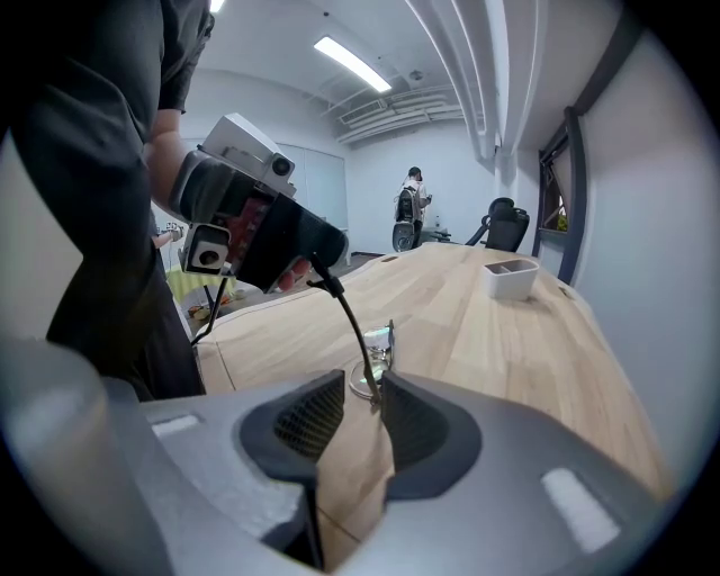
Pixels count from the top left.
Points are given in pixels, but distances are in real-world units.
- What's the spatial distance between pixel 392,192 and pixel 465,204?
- 147.9 cm
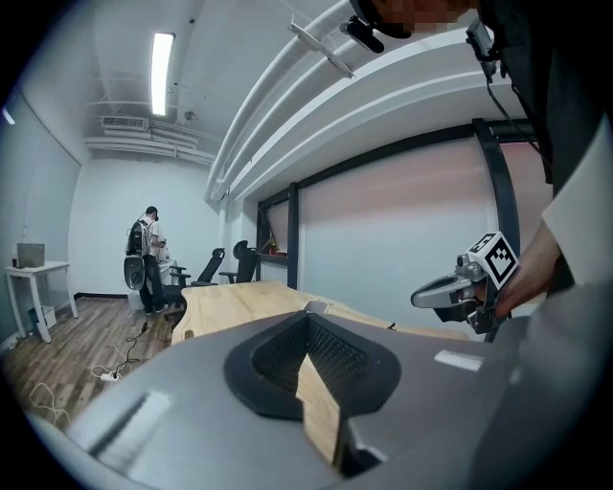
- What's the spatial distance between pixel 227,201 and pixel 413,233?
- 304.3 cm
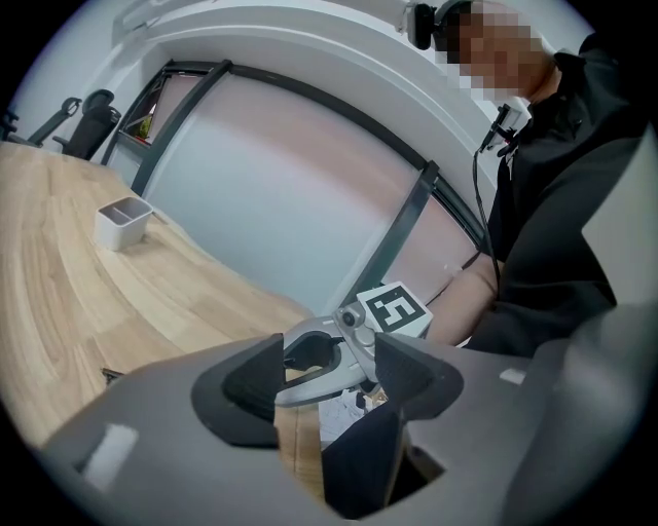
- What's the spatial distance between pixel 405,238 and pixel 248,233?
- 91.8 cm
